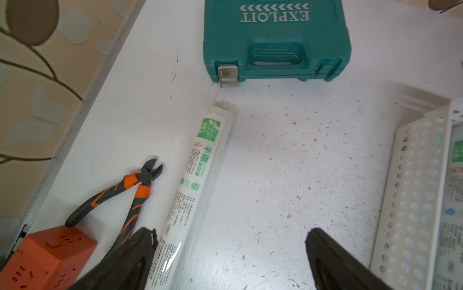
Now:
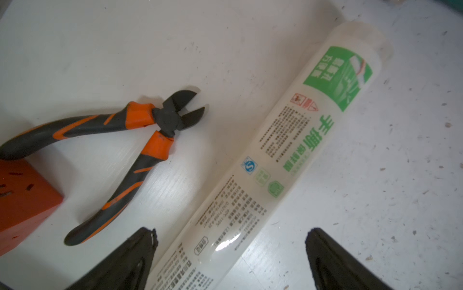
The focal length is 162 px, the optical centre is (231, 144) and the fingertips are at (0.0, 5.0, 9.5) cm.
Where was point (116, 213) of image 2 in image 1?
[126, 236]
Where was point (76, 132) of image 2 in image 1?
[102, 199]
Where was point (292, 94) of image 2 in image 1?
[193, 143]
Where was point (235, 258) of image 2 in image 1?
[186, 230]
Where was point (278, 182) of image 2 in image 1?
[195, 182]
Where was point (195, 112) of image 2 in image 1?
[158, 168]
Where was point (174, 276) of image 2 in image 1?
[158, 252]
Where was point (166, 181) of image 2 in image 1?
[151, 211]
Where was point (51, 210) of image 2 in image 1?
[91, 250]
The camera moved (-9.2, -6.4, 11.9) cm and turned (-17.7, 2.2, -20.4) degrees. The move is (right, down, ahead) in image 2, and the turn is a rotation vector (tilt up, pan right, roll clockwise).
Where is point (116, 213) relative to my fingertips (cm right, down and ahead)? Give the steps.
Match in image 1: (126, 236)
Lens distortion: small
Corrected for the turn = (126, 236) rotated by (17.7, -2.2, 20.4) degrees = (110, 141)
Disparity in y = 141 - 213 = -72 px
Pixels from centre = 141 - 144 = -3 px
Depth = (focal length · move down - pixels from centre · move ahead) / disparity = (162 · (-6.4) - (-3) · 11.9) / (-72) = (-1036.8 - (-35.7)) / (-72) = -1001.1 / (-72) = 13.9 cm
Right of the camera ≈ -9.9 cm
Down from the camera ≈ 5.6 cm
Offset = (right, down, depth) - fingertips = (-9.9, 5.6, 13.9) - (0.0, 5.0, 9.5) = (-9.9, 0.6, 4.4) cm
Between the fingers? no
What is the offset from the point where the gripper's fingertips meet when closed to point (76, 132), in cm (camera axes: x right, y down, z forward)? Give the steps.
Match in image 1: (102, 199)
Lens distortion: small, but non-square pixels can throw off triangulation
Depth ≈ 12.4 cm
Right of the camera = (x - centre x) · depth / focal length = (76 - 231) · 12.4 / 162 = -11.9 cm
Down from the camera = (y - centre y) · depth / focal length = (132 - 144) · 12.4 / 162 = -0.9 cm
Offset = (right, down, depth) - fingertips = (-11.9, -0.9, 12.4) - (0.0, 5.0, 9.5) = (-11.9, -5.9, 2.9) cm
Between the fingers? no
